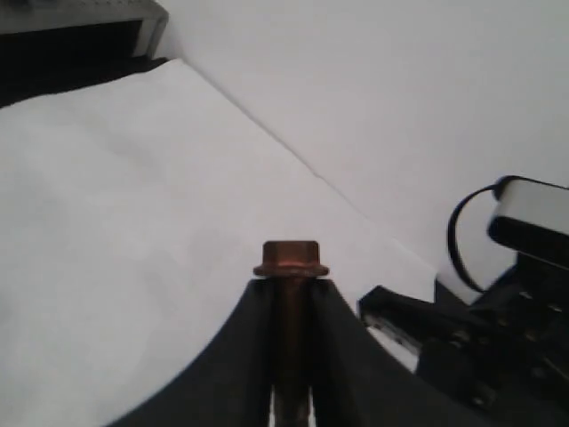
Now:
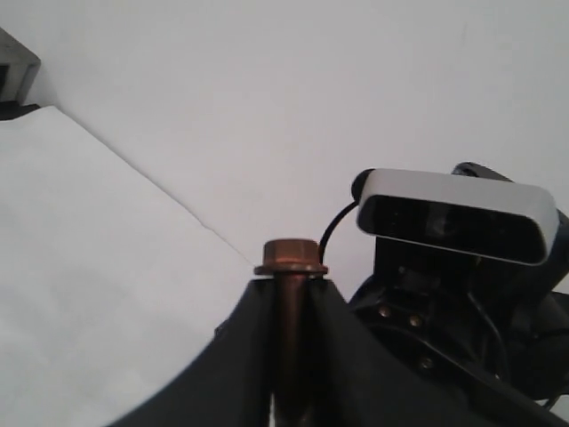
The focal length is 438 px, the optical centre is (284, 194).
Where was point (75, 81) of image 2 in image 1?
[199, 34]
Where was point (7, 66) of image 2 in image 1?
[140, 20]
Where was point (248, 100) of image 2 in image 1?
[368, 45]
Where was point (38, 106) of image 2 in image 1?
[167, 59]
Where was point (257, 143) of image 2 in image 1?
[375, 91]
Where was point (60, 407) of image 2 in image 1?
[202, 329]
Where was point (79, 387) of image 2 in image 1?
[217, 313]
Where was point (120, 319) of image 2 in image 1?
[247, 257]
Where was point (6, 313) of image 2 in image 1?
[154, 244]
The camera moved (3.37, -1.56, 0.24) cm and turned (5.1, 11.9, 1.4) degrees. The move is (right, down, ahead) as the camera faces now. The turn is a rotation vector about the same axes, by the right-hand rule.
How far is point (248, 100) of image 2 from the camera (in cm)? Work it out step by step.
Match in image 1: (368, 45)
Lens distortion: small
Corrected for the turn = (368, 45) rotated by (-5.1, -11.9, -1.4) degrees = (272, 89)
Shift in x = 272 − 248 = 24 px
Pixels from centre = 272 − 284 = -12 px
Depth = (focal length × move right − pixels from centre × move ahead) / shift = (438 × 3.37 − (-12) × 0.24) / 24 = (1476.06 − (-2.88)) / 24 = 1478.94 / 24 = 61.6 cm
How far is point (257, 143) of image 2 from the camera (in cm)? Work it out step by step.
Match in image 1: (375, 91)
Lens distortion: small
Corrected for the turn = (375, 91) rotated by (-5.1, -11.9, -1.4) degrees = (280, 132)
Shift in x = 280 − 257 = 23 px
Pixels from centre = 280 − 284 = -4 px
Depth = (focal length × move right − pixels from centre × move ahead) / shift = (438 × 3.37 − (-4) × 0.24) / 23 = (1476.06 − (-0.96)) / 23 = 1477.02 / 23 = 64.2 cm
